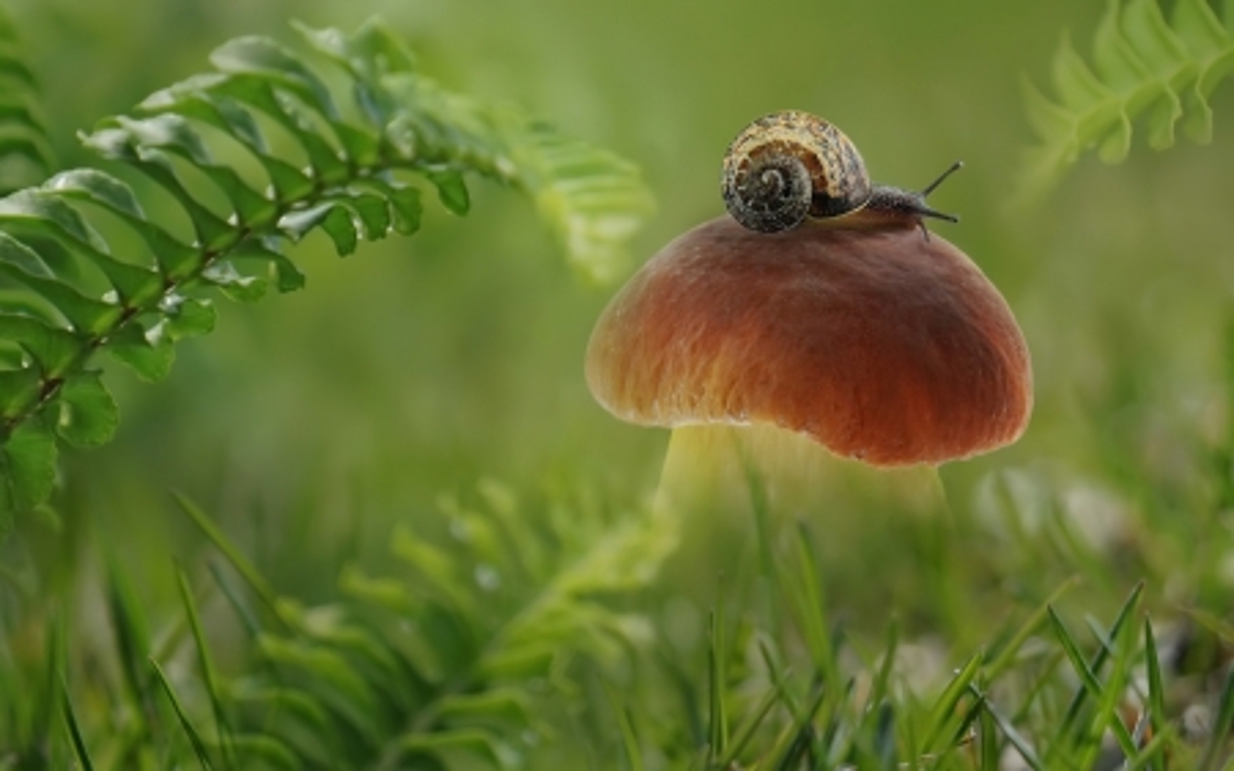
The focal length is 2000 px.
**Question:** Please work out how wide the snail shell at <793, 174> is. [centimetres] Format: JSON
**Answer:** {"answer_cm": 1.9}

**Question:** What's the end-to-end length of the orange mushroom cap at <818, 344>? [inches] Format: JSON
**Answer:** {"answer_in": 2.3}

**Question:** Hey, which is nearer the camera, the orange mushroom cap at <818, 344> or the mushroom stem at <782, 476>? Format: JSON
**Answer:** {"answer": "orange mushroom cap"}

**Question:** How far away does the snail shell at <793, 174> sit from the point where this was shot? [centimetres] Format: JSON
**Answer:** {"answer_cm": 26.5}

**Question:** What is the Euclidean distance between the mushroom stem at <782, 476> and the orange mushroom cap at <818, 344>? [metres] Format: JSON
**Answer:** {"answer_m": 0.069}

